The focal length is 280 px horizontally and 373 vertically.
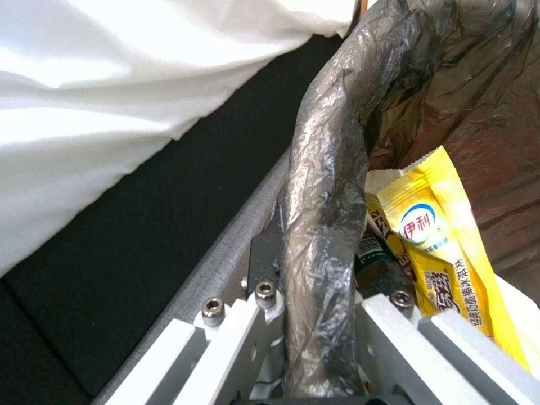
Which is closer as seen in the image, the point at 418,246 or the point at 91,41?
the point at 418,246

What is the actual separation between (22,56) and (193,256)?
11.44 inches

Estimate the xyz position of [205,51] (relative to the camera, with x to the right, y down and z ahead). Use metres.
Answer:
(-0.072, -0.132, 0.314)

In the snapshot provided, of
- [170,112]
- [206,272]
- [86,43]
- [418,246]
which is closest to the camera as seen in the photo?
[418,246]

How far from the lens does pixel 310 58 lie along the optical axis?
0.57m

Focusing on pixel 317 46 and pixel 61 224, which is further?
pixel 317 46

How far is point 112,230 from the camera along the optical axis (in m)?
0.29

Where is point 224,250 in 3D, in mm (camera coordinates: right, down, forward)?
(-80, 61, 498)

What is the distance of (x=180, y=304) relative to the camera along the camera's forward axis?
425mm

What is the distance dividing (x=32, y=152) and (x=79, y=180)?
0.04 m

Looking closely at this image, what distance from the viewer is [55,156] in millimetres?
211

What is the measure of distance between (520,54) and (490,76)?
0.052 ft

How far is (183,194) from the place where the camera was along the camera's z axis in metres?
0.37

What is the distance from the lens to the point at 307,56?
0.56 metres

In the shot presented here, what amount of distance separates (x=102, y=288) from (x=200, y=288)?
6.80 inches

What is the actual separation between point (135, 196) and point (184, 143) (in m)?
0.08

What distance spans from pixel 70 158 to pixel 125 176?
0.06m

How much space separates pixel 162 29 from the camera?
26.2 cm

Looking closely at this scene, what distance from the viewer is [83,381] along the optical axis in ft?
1.02

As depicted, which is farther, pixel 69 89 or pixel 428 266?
pixel 69 89

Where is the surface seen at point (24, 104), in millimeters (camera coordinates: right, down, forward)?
(-167, -52, 187)

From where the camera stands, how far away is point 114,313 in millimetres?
324

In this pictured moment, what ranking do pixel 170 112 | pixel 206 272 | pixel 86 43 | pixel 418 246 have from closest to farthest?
1. pixel 418 246
2. pixel 86 43
3. pixel 170 112
4. pixel 206 272
